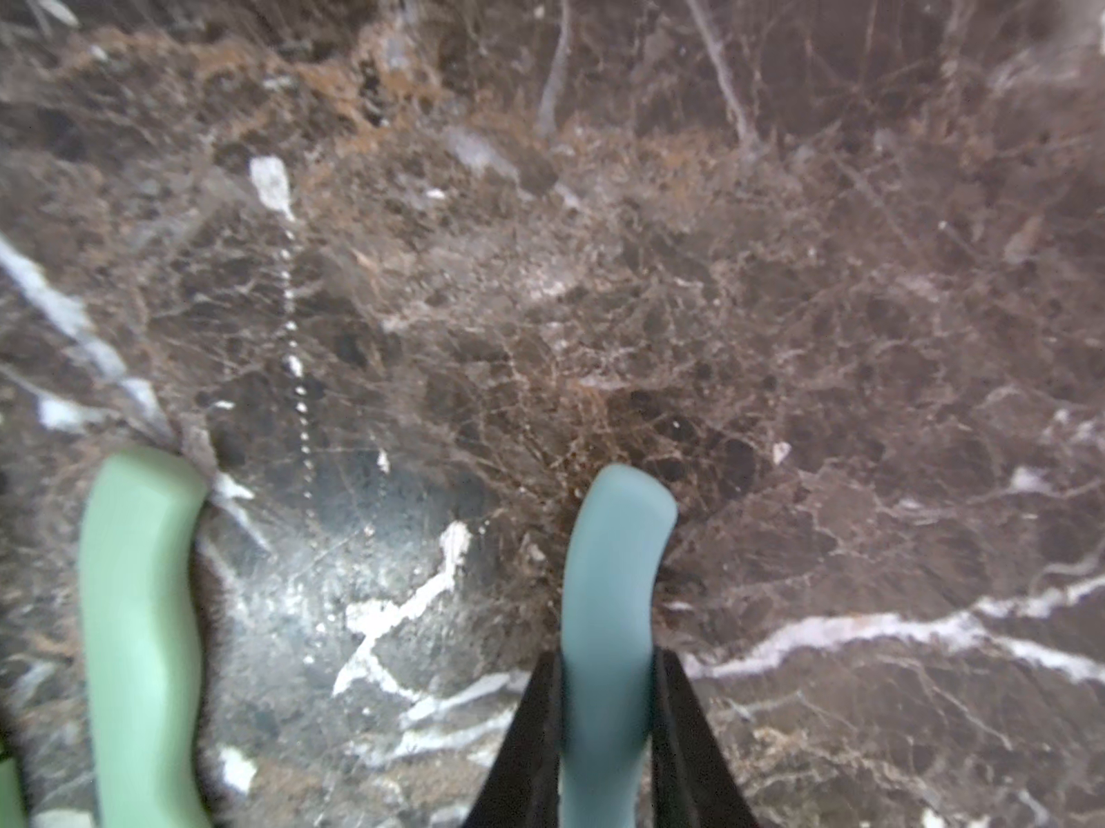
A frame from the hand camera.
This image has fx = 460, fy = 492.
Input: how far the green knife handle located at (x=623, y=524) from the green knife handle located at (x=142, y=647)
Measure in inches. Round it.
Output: 4
